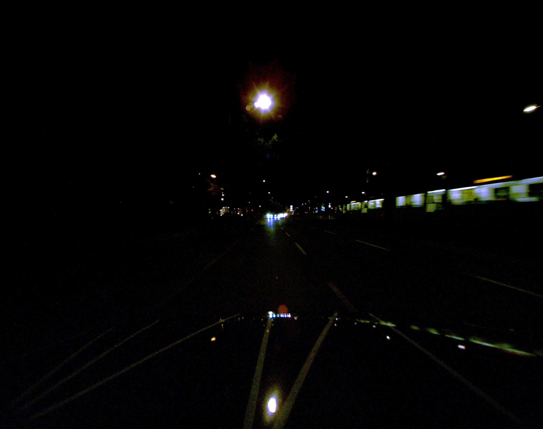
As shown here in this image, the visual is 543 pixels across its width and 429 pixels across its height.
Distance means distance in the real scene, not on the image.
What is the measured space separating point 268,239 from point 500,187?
1490 cm

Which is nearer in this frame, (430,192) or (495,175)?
(495,175)

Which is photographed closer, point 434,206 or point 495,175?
point 495,175

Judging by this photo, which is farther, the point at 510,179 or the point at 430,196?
the point at 430,196

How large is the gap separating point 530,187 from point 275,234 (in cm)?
1539

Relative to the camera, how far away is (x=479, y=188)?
1256 centimetres

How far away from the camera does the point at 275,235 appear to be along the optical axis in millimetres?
15075

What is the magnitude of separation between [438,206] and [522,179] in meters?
4.70

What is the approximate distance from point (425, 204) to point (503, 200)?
298 inches

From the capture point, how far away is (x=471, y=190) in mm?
13426

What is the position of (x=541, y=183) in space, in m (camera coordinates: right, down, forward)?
(14.15, -1.76, 10.06)

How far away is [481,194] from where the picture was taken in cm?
1083

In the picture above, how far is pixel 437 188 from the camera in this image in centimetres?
1382

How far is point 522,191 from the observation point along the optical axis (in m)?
9.07

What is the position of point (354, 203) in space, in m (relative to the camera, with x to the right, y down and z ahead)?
(12.26, -2.03, 28.53)

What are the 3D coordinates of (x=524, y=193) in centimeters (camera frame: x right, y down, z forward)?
(1431, -134, 1083)

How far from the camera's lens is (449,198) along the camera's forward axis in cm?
1291

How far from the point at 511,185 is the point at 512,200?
113 inches

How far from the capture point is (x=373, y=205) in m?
23.7

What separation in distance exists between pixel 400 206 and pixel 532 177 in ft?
31.0

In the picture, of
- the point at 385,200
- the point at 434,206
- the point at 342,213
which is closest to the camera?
the point at 434,206

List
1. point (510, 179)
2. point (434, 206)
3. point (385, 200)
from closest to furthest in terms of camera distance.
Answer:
point (510, 179) < point (434, 206) < point (385, 200)

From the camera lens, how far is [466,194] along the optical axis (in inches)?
560
